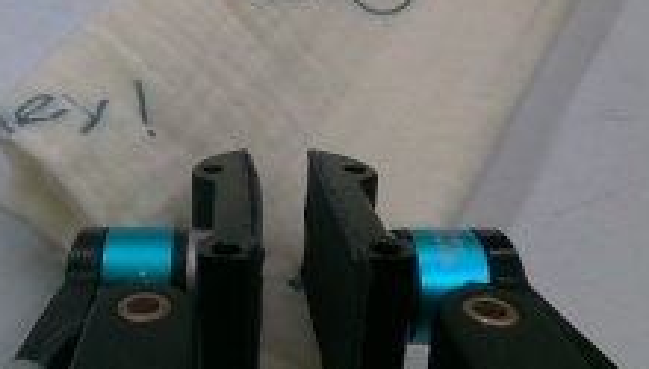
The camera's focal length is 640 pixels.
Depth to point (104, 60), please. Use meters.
0.104 meters

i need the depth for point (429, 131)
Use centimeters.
12.7 centimeters

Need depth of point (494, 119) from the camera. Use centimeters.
14.0 centimeters

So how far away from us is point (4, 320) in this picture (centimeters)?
10.3 centimeters

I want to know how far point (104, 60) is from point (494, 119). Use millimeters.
80 millimeters

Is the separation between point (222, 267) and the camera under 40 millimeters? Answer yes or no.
No

